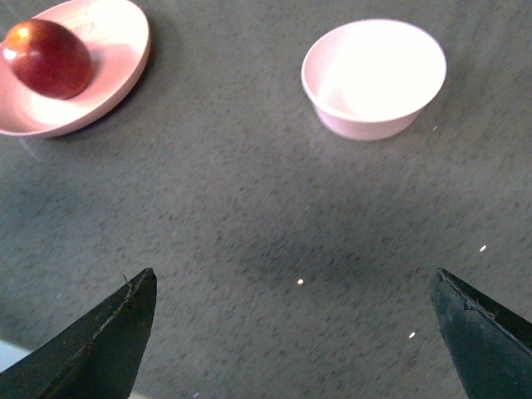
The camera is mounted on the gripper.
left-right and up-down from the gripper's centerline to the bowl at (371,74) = right by 9.9 centimetres and up by 1.6 centimetres
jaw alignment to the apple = left by 23.6 centimetres and up by 3.0 centimetres
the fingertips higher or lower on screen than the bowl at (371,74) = lower
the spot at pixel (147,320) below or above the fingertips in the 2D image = below
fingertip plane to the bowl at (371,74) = 28.2 centimetres
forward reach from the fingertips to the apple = 29.5 centimetres
